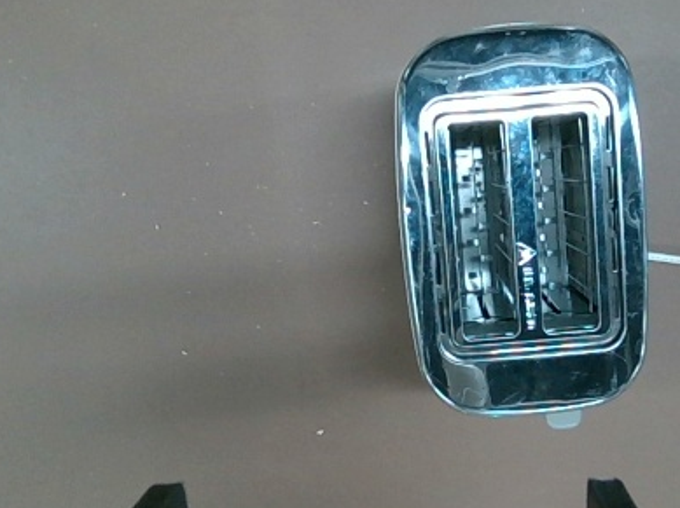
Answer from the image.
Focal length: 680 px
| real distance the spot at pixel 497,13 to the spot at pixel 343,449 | 42.0 cm |
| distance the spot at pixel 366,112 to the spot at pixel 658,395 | 37.1 cm |
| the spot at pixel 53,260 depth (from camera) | 65.2 cm |
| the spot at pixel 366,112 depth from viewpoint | 59.8 cm |
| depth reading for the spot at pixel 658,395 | 59.1 cm |
